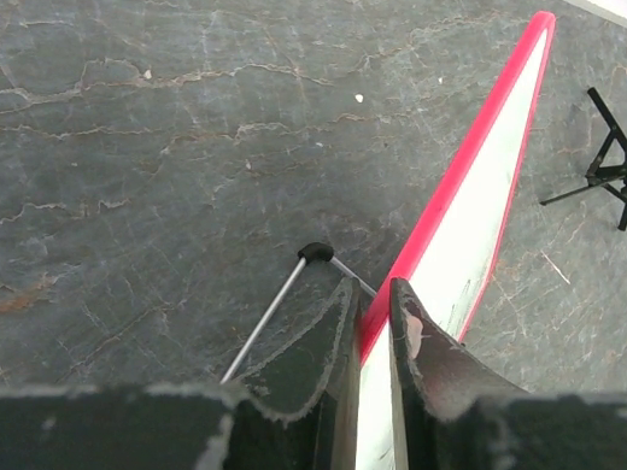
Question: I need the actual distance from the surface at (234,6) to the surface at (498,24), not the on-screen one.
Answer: Roughly 29.3 centimetres.

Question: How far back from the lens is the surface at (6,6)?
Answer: 28.0 centimetres, roughly.

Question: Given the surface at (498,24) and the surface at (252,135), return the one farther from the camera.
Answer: That's the surface at (498,24).

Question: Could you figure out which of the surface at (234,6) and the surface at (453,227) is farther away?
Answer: The surface at (234,6) is further away.

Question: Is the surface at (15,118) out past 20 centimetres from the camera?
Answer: yes

